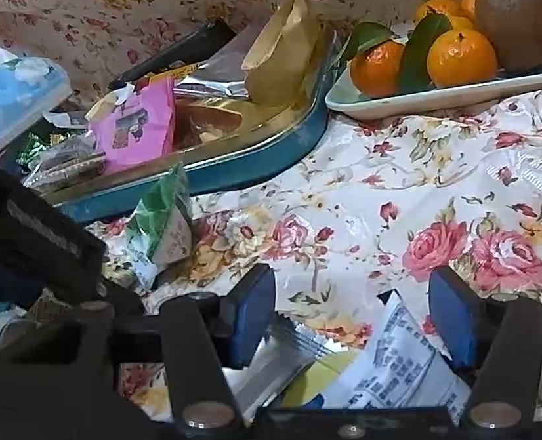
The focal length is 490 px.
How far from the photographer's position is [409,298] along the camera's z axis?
0.570 feet

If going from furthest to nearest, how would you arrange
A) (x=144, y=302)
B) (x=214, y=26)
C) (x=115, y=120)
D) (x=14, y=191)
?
(x=214, y=26) > (x=115, y=120) > (x=144, y=302) > (x=14, y=191)

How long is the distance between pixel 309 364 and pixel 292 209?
11.0 cm

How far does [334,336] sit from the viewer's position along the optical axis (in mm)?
174

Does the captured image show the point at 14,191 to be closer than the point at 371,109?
Yes

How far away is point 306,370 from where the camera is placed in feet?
0.466

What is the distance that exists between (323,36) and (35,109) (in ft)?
0.930

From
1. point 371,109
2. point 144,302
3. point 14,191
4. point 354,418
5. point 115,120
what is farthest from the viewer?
point 115,120

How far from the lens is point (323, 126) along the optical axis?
0.292 metres

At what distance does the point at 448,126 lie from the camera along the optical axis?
0.232m

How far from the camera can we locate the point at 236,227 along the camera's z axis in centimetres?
25.1

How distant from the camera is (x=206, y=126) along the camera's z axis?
324 mm

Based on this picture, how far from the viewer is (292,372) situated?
5.61 inches

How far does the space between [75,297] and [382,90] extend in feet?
0.689

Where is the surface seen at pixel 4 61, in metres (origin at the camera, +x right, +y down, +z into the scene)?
(-0.277, -0.147, 0.427)

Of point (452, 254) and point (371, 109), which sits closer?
point (452, 254)

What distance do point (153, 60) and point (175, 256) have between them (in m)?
0.260

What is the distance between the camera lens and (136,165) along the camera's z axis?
31.8cm

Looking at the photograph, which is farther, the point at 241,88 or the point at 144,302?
the point at 241,88

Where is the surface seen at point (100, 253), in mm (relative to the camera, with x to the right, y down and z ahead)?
(-64, 14, 175)

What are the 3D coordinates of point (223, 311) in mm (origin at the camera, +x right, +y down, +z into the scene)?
(-11, 20, 105)

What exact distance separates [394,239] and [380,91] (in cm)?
12.3

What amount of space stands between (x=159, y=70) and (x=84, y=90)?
0.133m
